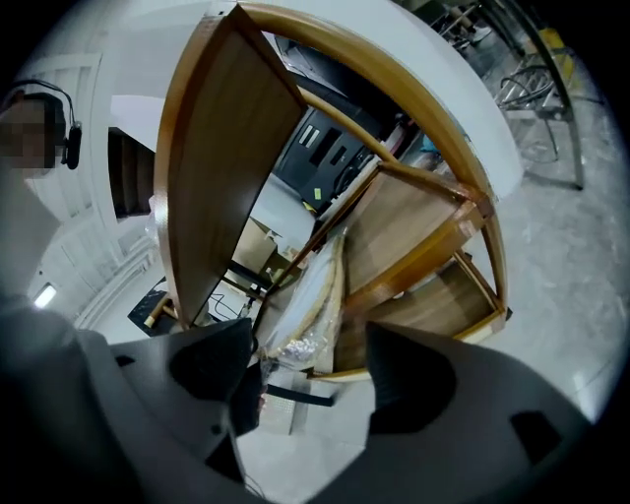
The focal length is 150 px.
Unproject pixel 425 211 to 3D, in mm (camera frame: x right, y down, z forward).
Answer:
(117, -41, 124)

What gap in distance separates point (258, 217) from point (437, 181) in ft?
2.56

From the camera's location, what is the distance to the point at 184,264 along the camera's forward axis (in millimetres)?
189

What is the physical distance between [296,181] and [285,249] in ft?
1.23

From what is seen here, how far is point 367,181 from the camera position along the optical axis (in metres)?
0.31

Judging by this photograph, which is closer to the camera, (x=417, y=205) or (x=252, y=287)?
(x=417, y=205)

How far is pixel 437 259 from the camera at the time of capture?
0.327ft

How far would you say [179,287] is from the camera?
0.664 ft

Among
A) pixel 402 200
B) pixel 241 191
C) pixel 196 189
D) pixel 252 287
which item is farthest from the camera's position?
pixel 252 287

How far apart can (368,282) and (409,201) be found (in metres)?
0.11

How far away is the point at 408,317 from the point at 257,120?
0.66 meters

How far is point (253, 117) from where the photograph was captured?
0.14 m

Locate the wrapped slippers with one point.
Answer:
(313,296)

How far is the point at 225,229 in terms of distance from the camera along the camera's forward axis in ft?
0.99

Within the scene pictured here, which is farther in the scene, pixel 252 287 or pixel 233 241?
pixel 252 287

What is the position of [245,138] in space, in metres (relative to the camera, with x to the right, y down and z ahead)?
(-0.081, -0.147, 0.156)

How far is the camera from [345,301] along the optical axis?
165 mm

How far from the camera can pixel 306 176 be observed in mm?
718
